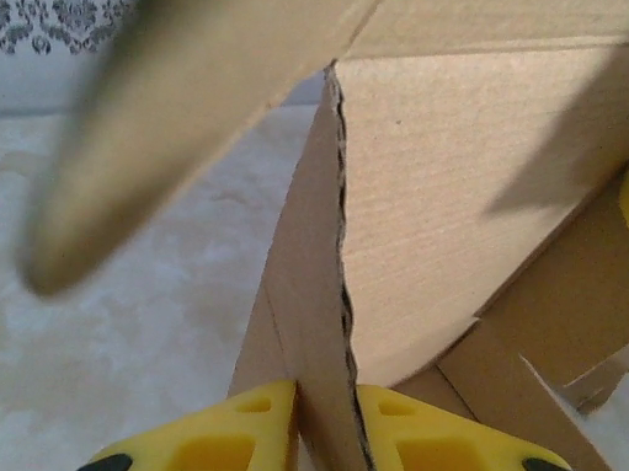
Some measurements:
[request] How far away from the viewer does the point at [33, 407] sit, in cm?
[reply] Around 24.3 cm.
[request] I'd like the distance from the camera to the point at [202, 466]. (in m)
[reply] It's about 0.072 m away.
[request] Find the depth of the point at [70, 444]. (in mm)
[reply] Estimated at 234 mm.
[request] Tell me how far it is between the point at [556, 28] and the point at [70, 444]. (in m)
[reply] Best guess: 0.259 m.
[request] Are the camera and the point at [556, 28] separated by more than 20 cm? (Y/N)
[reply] N.
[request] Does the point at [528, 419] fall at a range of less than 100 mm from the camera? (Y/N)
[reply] N.
